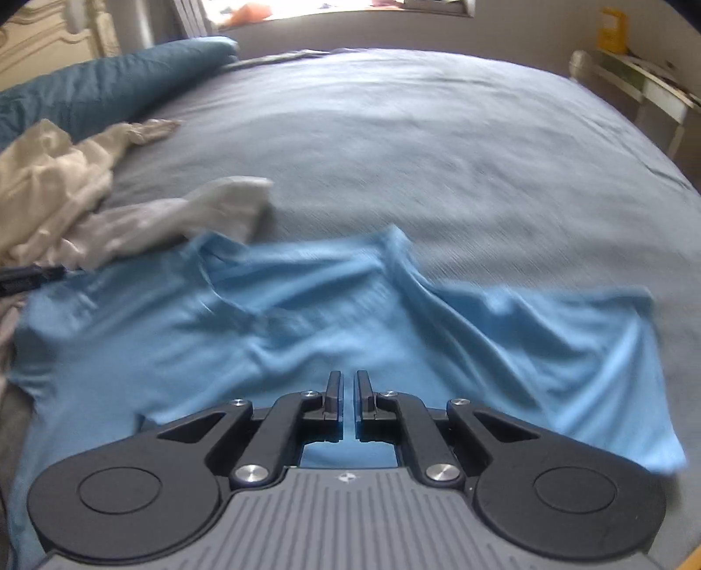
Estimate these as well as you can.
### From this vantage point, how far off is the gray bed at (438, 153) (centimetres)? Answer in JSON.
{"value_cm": 38.1}

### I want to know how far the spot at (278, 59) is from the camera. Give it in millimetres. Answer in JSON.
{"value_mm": 841}

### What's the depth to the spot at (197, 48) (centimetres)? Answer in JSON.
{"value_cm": 71.0}

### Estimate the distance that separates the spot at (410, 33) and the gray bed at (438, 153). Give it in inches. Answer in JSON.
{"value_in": 56.0}

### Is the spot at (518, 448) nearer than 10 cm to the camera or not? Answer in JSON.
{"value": true}

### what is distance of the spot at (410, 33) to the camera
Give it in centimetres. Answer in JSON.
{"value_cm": 119.3}

